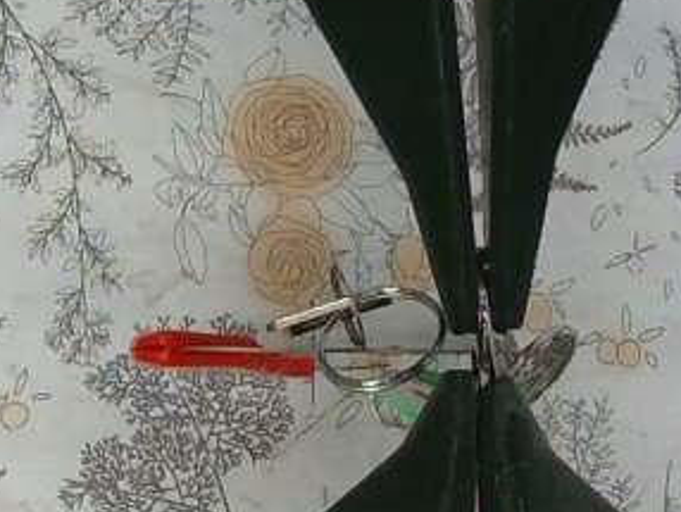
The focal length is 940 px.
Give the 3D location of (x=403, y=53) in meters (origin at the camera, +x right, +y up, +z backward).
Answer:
(0.008, 0.024, -0.111)

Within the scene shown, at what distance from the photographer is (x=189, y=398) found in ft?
0.94

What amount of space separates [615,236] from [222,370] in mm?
139

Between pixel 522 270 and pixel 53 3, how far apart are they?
206 millimetres

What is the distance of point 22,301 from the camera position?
0.926 ft

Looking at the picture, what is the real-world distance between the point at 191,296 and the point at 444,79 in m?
0.19

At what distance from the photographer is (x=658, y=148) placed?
323 millimetres

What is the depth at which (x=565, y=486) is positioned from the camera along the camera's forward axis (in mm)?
95

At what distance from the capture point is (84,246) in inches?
11.31

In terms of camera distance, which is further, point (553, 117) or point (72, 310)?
point (72, 310)

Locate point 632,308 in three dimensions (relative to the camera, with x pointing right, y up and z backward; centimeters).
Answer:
(10.1, -1.8, -31.2)

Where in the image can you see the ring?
(377, 336)

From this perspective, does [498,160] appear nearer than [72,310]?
Yes

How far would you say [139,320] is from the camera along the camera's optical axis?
0.29 meters

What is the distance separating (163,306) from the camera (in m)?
0.29

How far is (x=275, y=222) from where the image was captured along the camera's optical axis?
0.975 ft

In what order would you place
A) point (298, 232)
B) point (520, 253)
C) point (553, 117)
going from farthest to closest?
point (298, 232), point (520, 253), point (553, 117)

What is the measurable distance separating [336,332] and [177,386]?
0.163 feet
